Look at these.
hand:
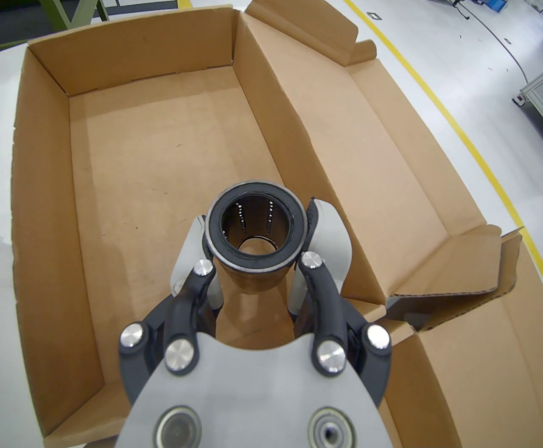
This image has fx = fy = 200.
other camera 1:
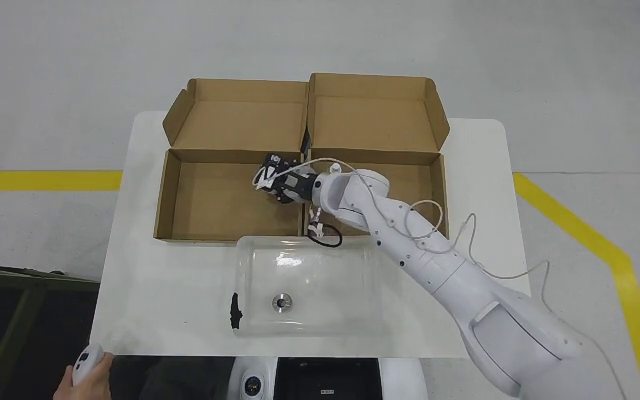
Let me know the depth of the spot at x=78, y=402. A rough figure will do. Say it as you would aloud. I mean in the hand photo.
one hundred fifteen millimetres

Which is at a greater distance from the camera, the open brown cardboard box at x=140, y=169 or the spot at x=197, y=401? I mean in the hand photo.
the open brown cardboard box at x=140, y=169

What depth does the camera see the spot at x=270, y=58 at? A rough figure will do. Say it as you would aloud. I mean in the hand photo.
one hundred eighty-seven millimetres

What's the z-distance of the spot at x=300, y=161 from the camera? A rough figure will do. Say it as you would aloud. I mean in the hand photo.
one hundred seventy-nine millimetres

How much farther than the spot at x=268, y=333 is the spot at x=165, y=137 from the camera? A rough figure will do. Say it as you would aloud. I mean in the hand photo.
fifty-three millimetres

